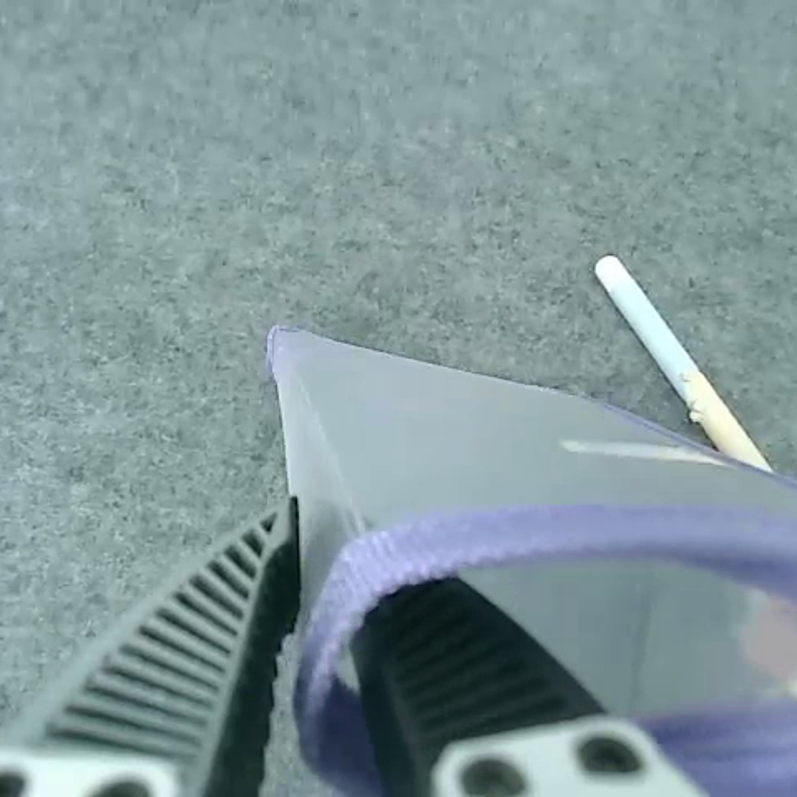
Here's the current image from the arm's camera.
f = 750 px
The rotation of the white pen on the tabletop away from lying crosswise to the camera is 60 deg.
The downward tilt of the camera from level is 68 deg.
